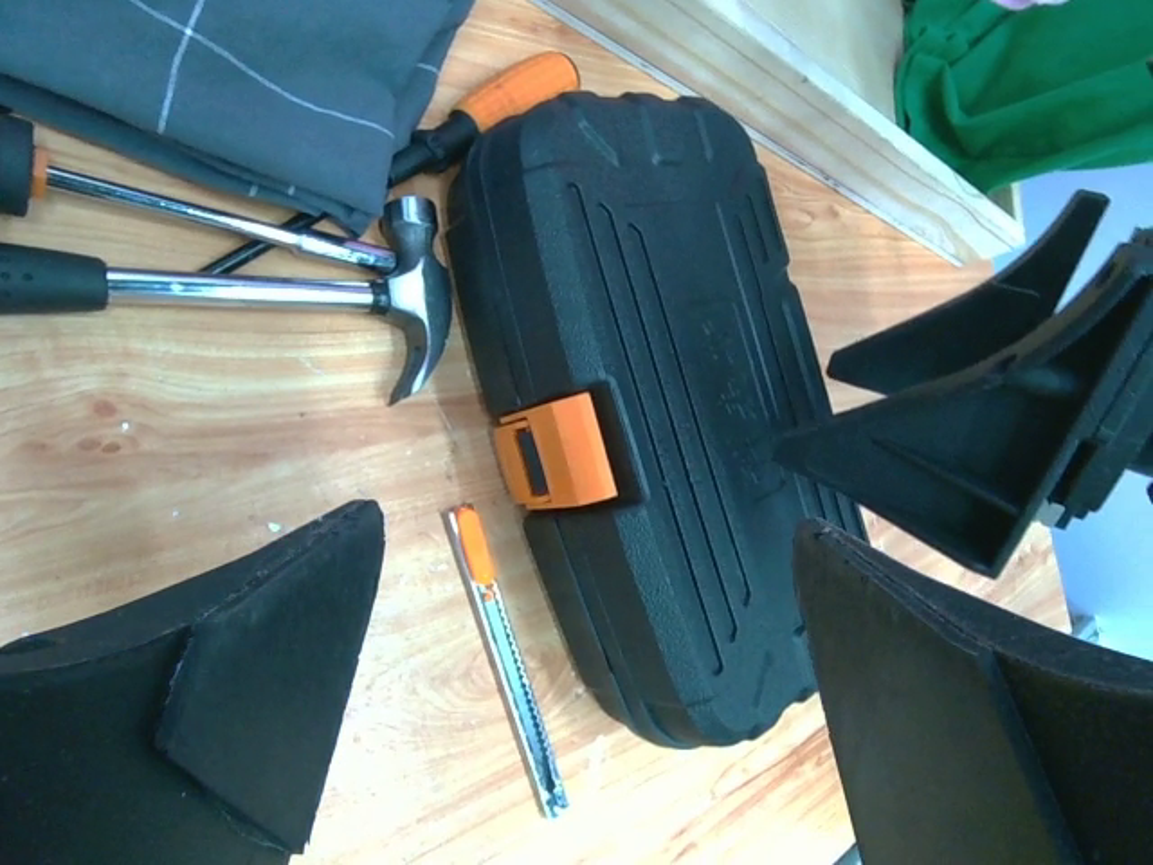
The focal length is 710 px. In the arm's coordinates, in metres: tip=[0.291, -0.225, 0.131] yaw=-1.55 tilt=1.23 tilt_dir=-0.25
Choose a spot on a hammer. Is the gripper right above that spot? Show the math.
Hammer: at (42, 280)
Going straight down, the gripper lands at: (371, 560)
Offset right in the image: about -0.104 m
Offset up in the image: about 0.062 m
Image right, in the arm's axes = (cos(yaw), sin(yaw)) = (cos(-1.55), sin(-1.55)) = (0.021, -1.000)
Image up, in the arm's axes = (-sin(yaw), cos(yaw)) = (1.000, 0.021)
Move = offset right * image right + offset up * image up = -0.104 * (0.021, -1.000) + 0.062 * (1.000, 0.021) = (0.060, 0.105) m
Goal = tip + move = (0.291, -0.225) + (0.060, 0.105) = (0.351, -0.120) m
Distance to move = sqrt(0.060^2 + 0.105^2) = 0.121 m
Lined up (within 0.02 m)? 0.121 >= 0.02, so no
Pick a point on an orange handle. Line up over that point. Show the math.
Orange handle: at (543, 76)
Going straight down, the gripper lands at: (371, 560)
Offset right in the image: about 0.037 m
Offset up in the image: about 0.198 m
Image right, in the arm's axes = (cos(yaw), sin(yaw)) = (cos(-1.55), sin(-1.55)) = (0.021, -1.000)
Image up, in the arm's axes = (-sin(yaw), cos(yaw)) = (1.000, 0.021)
Move = offset right * image right + offset up * image up = 0.037 * (0.021, -1.000) + 0.198 * (1.000, 0.021) = (0.199, -0.033) m
Goal = tip + move = (0.291, -0.225) + (0.199, -0.033) = (0.490, -0.258) m
Distance to move = sqrt(0.199^2 + (-0.033)^2) = 0.202 m
Lined up to begin with (within 0.02 m)? 0.202 >= 0.02, so no
